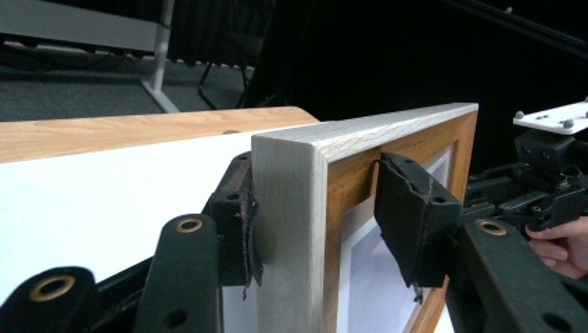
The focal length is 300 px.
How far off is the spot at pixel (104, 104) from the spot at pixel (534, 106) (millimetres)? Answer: About 1783 millimetres.
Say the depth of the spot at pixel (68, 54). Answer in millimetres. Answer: I'd say 1745 millimetres.
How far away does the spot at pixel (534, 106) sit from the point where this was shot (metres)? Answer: Somewhere near 0.88 metres.
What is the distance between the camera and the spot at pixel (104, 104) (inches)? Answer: The spot at pixel (104, 104) sits about 59 inches away.
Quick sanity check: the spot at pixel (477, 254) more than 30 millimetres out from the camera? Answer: yes
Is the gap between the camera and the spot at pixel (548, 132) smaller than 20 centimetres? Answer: no
